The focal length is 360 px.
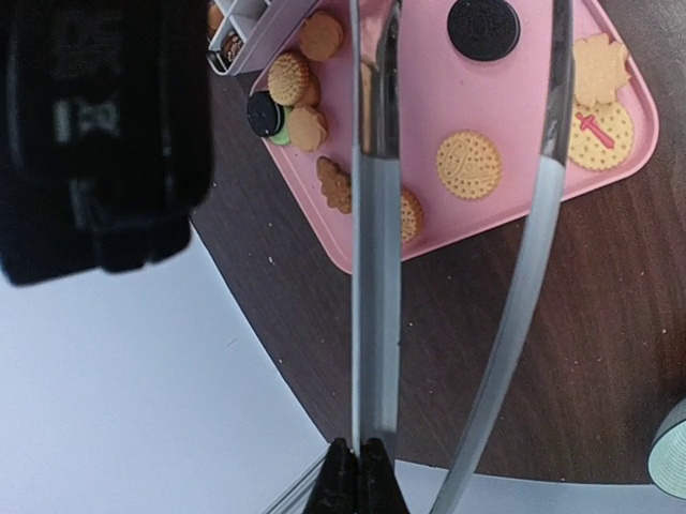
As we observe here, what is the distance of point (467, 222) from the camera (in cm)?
26.0

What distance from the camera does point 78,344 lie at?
0.45 metres

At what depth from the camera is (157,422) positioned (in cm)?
49.6

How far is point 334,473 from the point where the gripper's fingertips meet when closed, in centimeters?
2.1

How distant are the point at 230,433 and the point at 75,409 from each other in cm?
27.3

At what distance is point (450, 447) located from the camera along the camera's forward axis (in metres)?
0.41

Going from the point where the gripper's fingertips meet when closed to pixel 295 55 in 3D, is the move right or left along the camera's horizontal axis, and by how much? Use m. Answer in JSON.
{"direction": "left", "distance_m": 0.051}

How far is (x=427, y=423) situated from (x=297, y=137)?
35.8cm

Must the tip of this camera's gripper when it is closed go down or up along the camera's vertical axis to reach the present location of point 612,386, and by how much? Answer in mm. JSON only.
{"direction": "down", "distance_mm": 45}

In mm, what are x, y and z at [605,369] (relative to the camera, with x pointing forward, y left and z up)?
(235, -204, -82)

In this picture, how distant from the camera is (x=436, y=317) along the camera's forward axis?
0.33 metres

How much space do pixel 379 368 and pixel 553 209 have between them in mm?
53

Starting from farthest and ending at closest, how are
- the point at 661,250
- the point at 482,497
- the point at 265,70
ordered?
the point at 482,497, the point at 265,70, the point at 661,250

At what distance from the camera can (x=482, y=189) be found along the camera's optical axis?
0.762 ft

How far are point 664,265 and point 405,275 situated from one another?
21.9cm

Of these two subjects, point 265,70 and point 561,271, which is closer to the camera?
point 561,271

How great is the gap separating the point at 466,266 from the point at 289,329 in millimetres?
313

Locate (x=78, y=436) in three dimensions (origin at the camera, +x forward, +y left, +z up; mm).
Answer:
(407, 425, -261)

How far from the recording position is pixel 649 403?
0.708ft

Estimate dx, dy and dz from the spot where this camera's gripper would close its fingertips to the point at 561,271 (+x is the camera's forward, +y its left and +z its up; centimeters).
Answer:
(13.8, -14.9, 5.1)

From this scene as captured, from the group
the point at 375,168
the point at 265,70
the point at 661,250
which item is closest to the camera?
the point at 375,168

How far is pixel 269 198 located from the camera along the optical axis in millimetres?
408

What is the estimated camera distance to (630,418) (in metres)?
0.23

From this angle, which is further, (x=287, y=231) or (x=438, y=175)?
(x=287, y=231)

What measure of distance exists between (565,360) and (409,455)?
0.31 metres

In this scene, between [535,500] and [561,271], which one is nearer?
[561,271]

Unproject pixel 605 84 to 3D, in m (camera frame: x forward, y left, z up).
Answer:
(0.143, -0.134, 0.098)
